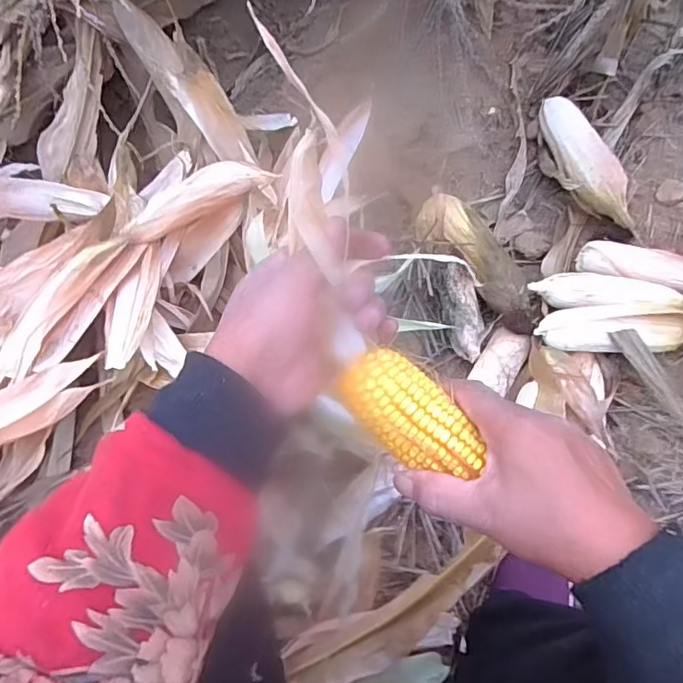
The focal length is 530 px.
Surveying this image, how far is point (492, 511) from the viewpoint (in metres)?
0.28

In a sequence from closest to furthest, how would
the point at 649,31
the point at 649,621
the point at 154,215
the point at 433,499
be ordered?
the point at 649,621
the point at 433,499
the point at 154,215
the point at 649,31

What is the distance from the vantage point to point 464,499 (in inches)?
11.31

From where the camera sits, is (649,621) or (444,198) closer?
(649,621)

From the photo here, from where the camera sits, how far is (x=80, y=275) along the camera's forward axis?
58.6cm

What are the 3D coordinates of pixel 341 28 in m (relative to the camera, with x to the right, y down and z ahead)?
(-0.001, -0.534, 0.905)

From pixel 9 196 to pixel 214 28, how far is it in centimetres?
55.7

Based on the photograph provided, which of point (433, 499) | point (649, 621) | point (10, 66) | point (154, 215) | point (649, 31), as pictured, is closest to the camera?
point (649, 621)

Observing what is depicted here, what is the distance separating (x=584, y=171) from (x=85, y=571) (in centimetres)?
81.0

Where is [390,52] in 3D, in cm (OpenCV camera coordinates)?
(8.0, -46.8, 85.8)

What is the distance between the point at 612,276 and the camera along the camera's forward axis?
2.423 ft

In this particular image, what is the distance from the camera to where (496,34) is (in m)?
0.84

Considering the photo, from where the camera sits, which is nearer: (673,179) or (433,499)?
(433,499)

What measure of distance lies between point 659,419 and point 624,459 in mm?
73

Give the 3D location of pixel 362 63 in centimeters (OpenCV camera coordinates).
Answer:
(3.4, -45.9, 87.4)

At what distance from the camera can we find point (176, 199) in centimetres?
59.8

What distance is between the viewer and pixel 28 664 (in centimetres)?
21.4

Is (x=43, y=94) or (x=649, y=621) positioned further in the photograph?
(x=43, y=94)

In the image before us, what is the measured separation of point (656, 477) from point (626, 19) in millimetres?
628

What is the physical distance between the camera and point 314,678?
1.930ft

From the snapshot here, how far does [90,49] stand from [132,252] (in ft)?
0.98

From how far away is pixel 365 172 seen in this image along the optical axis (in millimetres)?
817

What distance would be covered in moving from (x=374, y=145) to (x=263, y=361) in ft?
2.08
